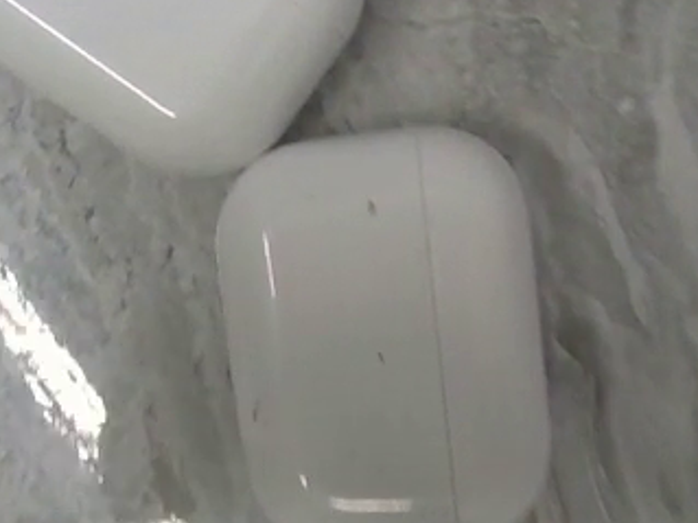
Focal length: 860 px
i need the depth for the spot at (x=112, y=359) 13.9 centimeters
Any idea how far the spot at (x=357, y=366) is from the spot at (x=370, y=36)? 5.1 centimeters
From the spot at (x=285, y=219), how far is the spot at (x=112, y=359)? 4.2 centimeters
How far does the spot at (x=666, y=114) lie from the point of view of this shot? 12.9 centimeters
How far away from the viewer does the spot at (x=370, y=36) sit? 13.1 centimeters
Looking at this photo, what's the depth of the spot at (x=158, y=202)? 13.6 centimeters
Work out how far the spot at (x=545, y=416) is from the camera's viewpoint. 12.1 centimeters
